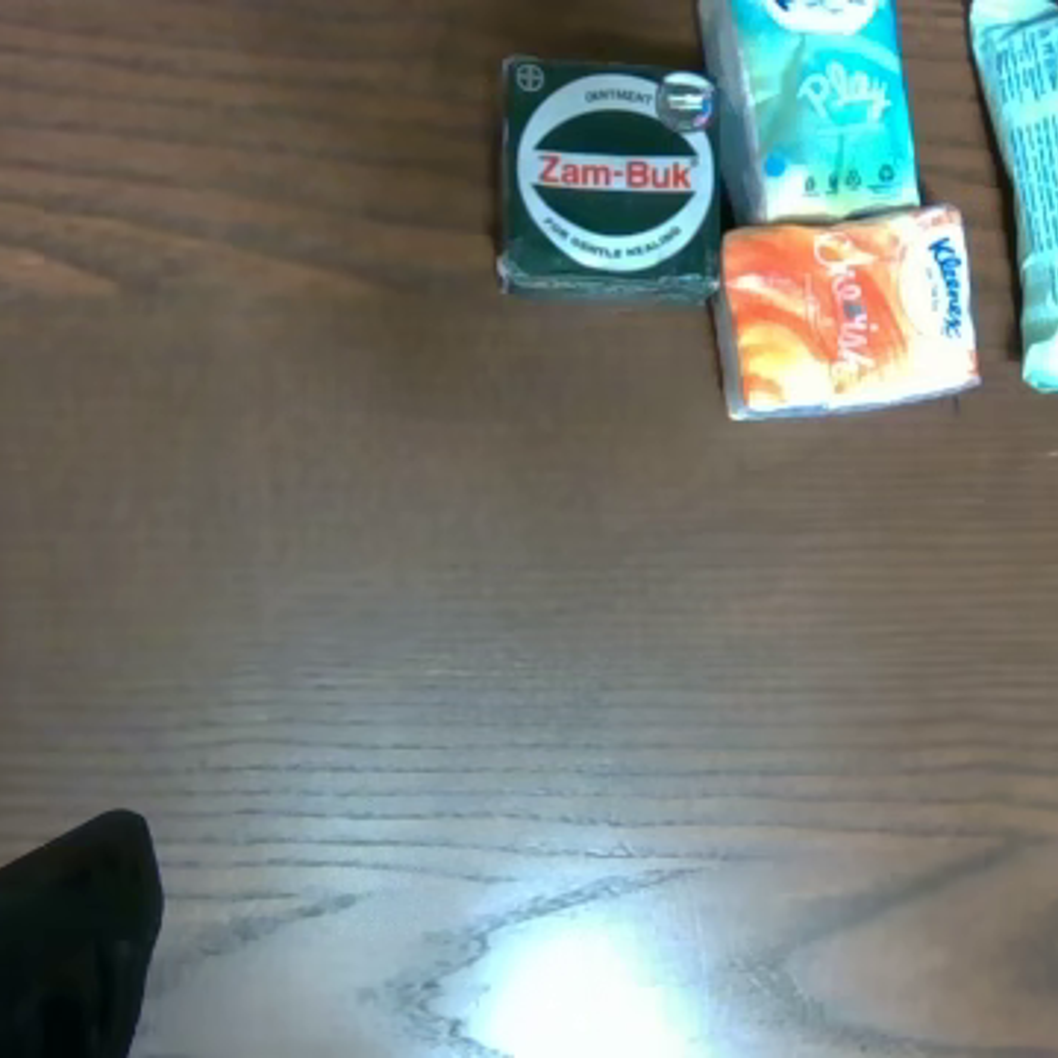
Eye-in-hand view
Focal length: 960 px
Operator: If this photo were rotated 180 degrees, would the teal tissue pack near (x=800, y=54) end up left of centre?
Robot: yes
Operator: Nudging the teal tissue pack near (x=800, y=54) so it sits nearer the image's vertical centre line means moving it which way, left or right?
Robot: left
